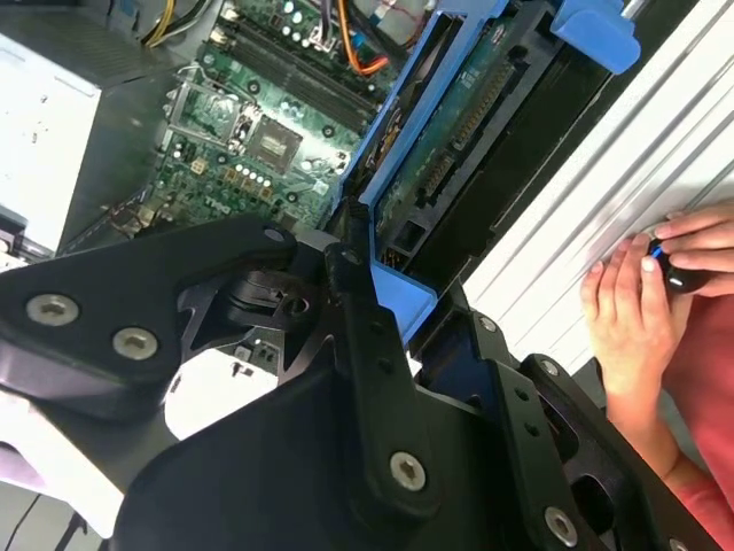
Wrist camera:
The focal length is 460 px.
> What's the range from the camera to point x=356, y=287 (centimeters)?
10.2 centimeters
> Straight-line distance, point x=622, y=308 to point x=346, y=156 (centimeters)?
32.2 centimeters
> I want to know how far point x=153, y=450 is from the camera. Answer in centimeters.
6.3 centimeters
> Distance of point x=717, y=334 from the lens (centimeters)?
62.3 centimeters
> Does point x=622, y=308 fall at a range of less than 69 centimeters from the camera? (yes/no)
Yes
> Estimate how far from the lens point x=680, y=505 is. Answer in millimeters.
87 millimeters
